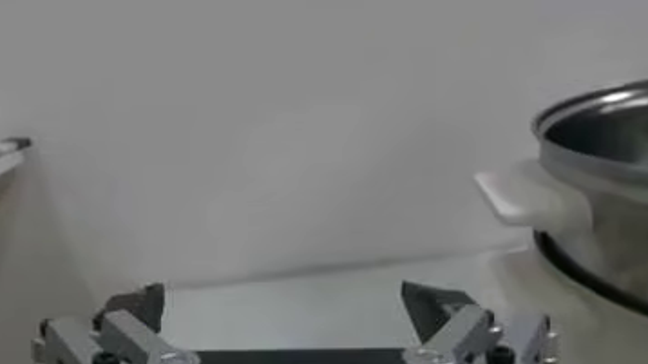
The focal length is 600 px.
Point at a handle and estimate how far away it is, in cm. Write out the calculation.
Location: (531, 200)
Opposite edges: (484, 196), (583, 196)
Apparent size = 583 − 484 = 99 px
Actual size ≈ 5.2 cm
Distance from the camera = focal length × actual size ÷ apparent size = 600 × 5.2 ÷ 99 = 31.5 cm
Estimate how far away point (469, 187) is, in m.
0.706
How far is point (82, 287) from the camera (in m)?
0.766
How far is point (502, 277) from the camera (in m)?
0.375
